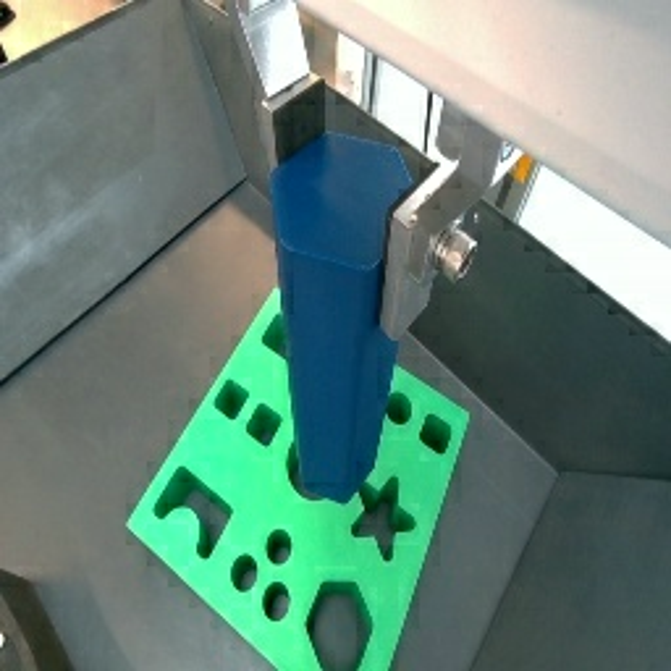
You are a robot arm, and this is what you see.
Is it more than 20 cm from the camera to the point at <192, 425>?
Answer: yes
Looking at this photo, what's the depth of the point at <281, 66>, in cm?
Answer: approx. 12.8 cm
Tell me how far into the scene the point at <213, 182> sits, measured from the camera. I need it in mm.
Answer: approx. 577 mm
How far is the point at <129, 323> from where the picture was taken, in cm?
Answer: approx. 49.3 cm
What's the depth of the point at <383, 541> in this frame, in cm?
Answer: approx. 39.3 cm
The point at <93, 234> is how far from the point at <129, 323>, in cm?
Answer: approx. 9.4 cm
